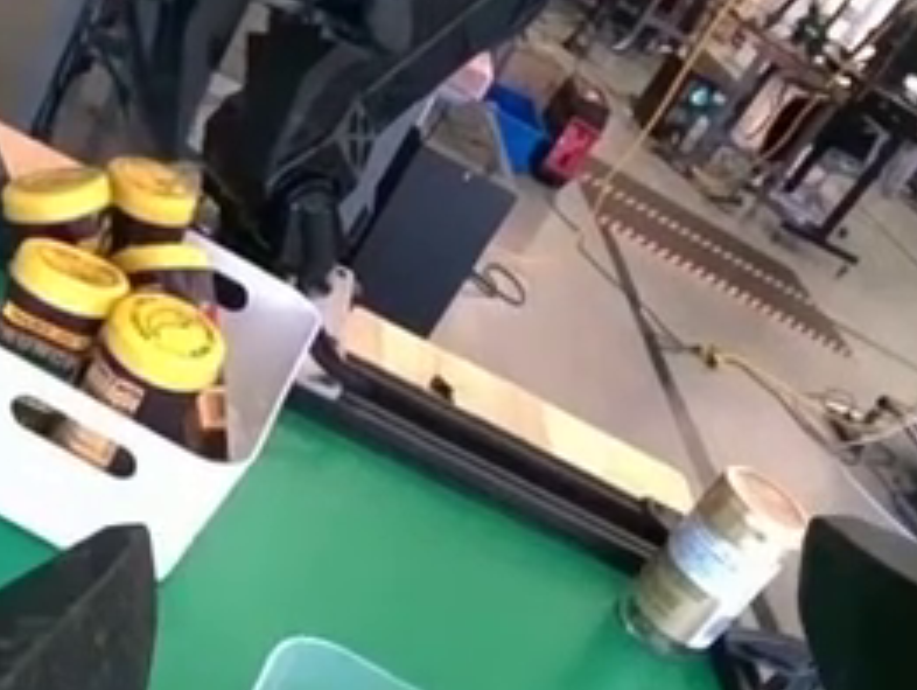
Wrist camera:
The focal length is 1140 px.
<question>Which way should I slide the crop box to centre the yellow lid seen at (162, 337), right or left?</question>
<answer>left</answer>
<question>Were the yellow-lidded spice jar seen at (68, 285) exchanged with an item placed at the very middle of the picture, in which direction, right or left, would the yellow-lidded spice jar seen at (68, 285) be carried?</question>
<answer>right</answer>
